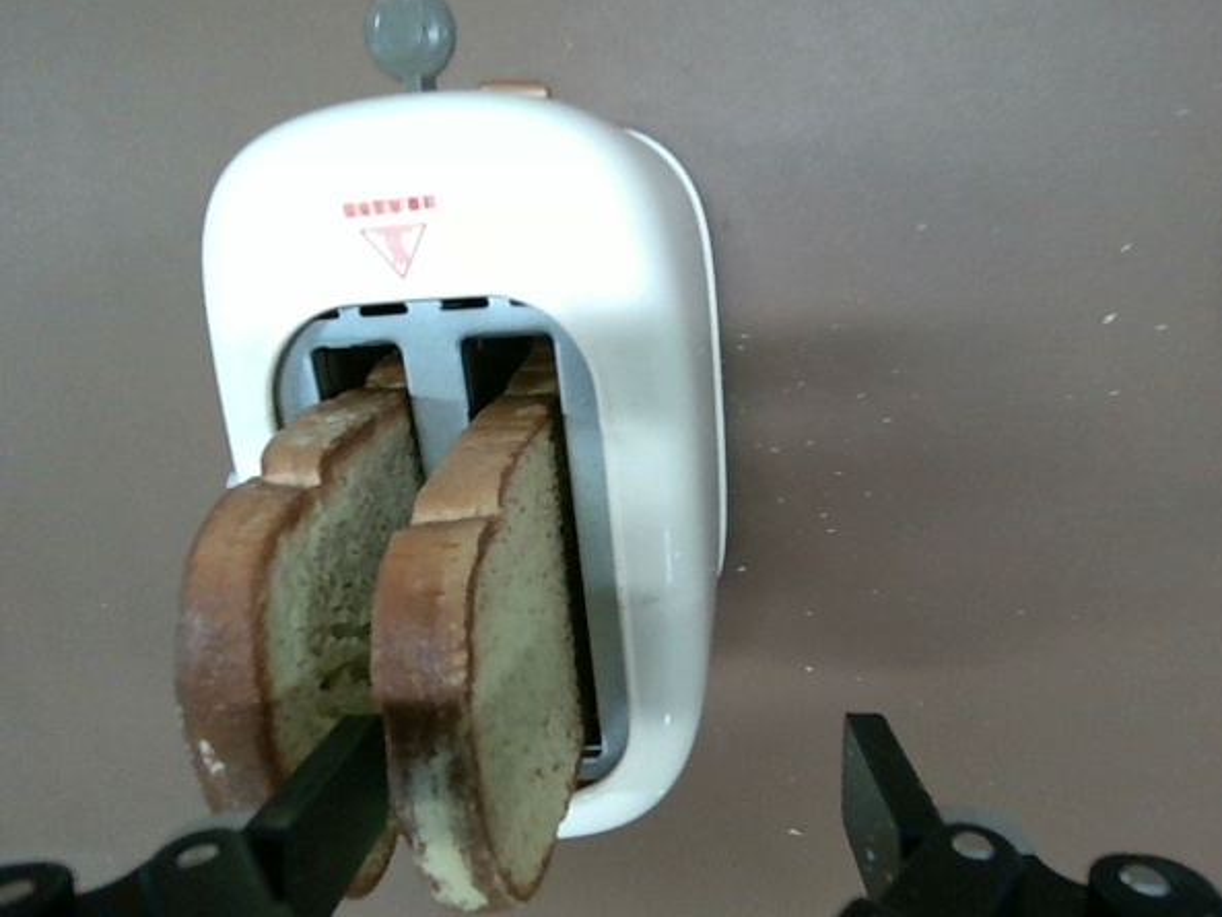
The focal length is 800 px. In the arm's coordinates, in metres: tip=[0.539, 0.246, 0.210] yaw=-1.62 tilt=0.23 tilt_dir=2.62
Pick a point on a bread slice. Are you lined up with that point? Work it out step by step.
Bread slice: pixel (273, 664)
Where the gripper would land: (651, 594)
Offset right in the picture ≈ -0.065 m
Offset up in the picture ≈ 0.020 m (measured in the arm's xy plane; from this camera angle, the point appears below the landing spot)
Picture right, in the arm's axes = (cos(yaw), sin(yaw)) = (cos(-1.62), sin(-1.62)) = (-0.049, -0.999)
Picture up, in the arm's axes = (-sin(yaw), cos(yaw)) = (0.999, -0.049)
Move = offset right × picture right + offset up × picture up = -0.065 × (-0.049, -0.999) + 0.020 × (0.999, -0.049) = (0.023, 0.064) m
Goal = tip + move = (0.539, 0.246) + (0.023, 0.064) = (0.562, 0.310) m
Length of the move = √(0.023² + 0.064²) = 0.068 m
Lined up (within 0.02 m)? 0.068 ≥ 0.02, so no
